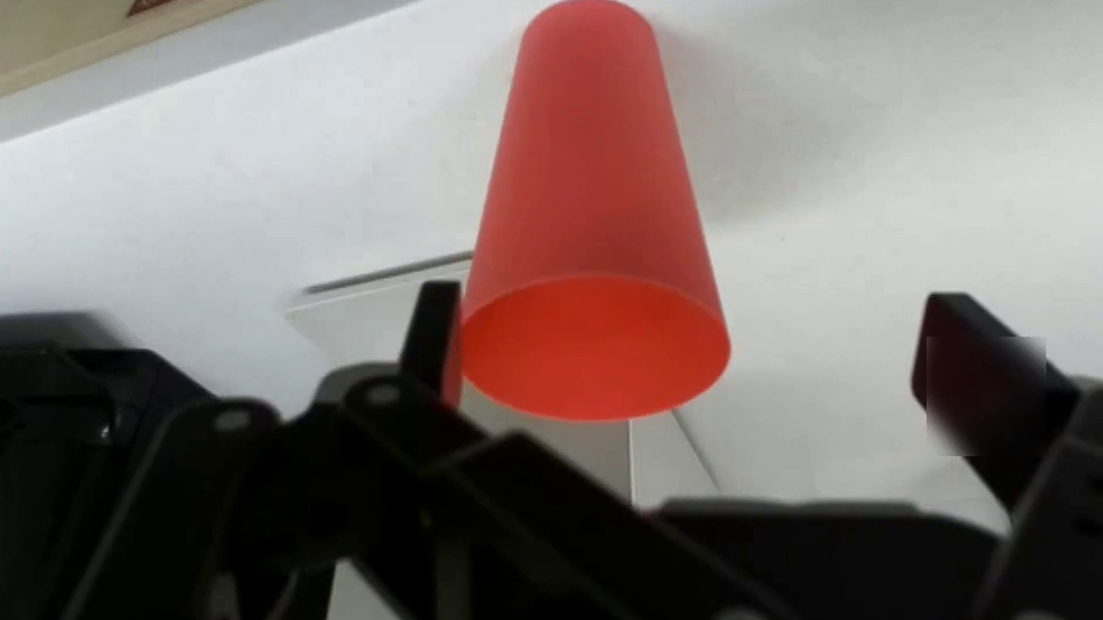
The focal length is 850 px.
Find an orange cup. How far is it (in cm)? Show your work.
Location: (595, 330)
Opposite edges: (479, 237), (691, 188)
Apparent size = √((691 − 479)² + (237 − 188)²) = 218 px
True size ≈ 6.8 cm
Depth = focal length × true size ÷ apparent size = 850 × 6.8 ÷ 218 = 26.5 cm
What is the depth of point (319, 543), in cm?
11.4
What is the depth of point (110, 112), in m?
0.405
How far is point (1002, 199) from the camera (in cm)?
42.5
